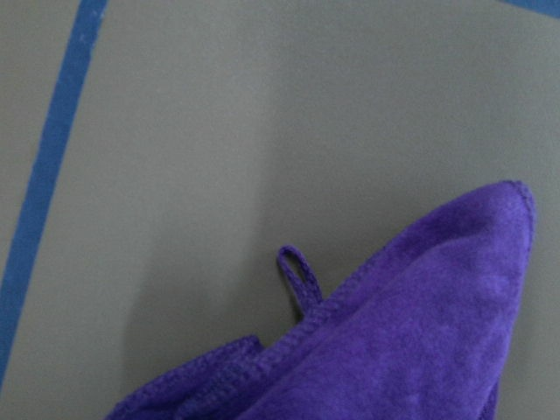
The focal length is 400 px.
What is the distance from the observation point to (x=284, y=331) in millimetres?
157

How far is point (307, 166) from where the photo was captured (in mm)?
157

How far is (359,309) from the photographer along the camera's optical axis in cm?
13.4

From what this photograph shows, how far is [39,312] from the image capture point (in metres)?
0.152

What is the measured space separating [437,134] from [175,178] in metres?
0.103

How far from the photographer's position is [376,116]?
0.158 meters

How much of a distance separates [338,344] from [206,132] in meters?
0.090

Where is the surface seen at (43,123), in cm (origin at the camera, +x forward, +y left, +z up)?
(15.2, 9.0, 3.2)

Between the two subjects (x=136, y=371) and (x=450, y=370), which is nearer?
(x=450, y=370)

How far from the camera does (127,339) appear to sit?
154 millimetres

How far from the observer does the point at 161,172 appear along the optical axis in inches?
6.07

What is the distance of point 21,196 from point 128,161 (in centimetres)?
4.2

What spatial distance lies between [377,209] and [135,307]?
10.0 cm

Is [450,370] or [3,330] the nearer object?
[450,370]

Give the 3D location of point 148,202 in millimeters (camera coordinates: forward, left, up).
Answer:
(154, 50, 2)

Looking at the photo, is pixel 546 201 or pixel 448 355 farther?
pixel 546 201

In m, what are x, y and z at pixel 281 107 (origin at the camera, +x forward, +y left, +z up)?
(0.156, 0.000, 0.039)

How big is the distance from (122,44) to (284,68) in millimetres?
62

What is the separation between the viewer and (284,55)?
0.512ft

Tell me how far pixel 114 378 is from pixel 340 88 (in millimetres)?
141

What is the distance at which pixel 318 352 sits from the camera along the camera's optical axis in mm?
129
